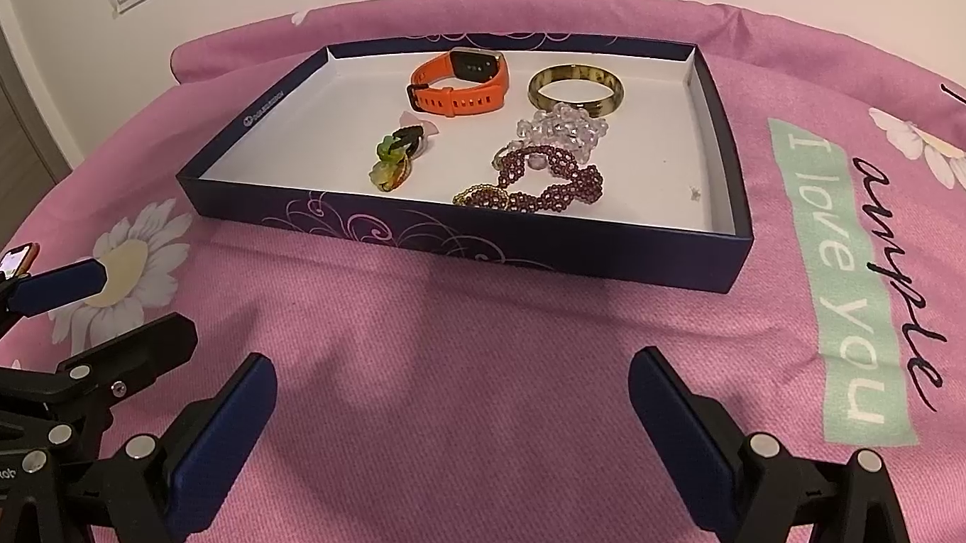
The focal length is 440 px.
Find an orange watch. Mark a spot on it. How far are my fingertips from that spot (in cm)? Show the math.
Where the fingertips would meet: at (454, 354), depth: about 12.9 cm
Orange watch: at (485, 69), depth: about 28.4 cm
Forward = object depth - fingertip depth = 28.4 - 12.9 = 15.5 cm
Right of the fingertips: about 2.2 cm
Down from the fingertips: about -15.0 cm
Distance = sqrt(forward^2 + right^2 + down^2) = sqrt(15.5^2 + 2.2^2 + (-15.0)^2) = 21.7 cm
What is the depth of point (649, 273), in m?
0.15
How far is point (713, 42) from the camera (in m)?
0.28
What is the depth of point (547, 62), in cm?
28.4
